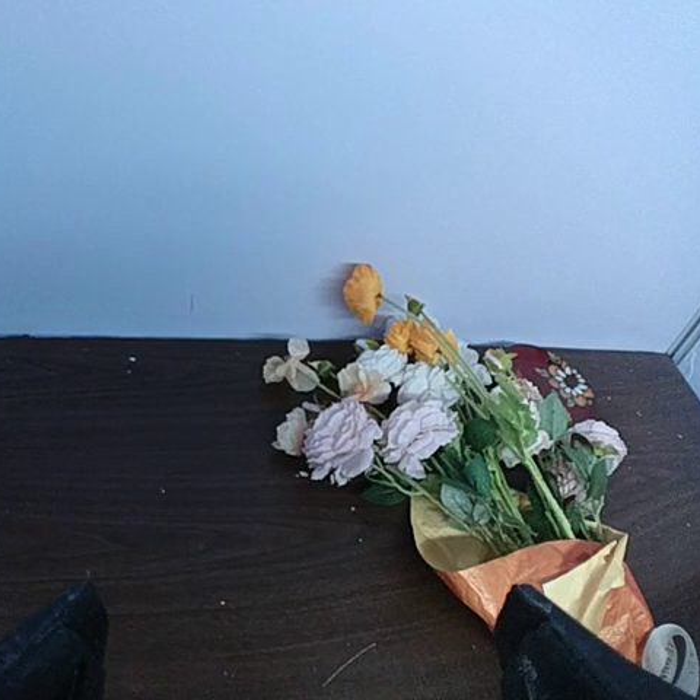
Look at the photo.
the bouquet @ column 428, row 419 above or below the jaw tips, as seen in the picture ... Above.
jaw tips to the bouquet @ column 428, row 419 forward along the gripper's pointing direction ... 0.29 m.
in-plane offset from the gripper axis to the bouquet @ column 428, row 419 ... Right 0.11 m, then down 0.13 m.
